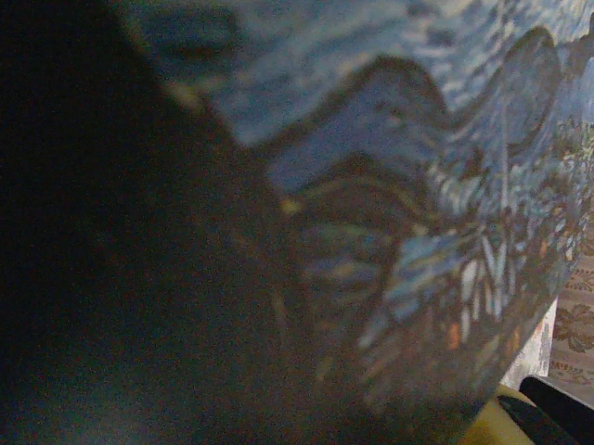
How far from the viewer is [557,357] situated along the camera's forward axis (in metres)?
0.53
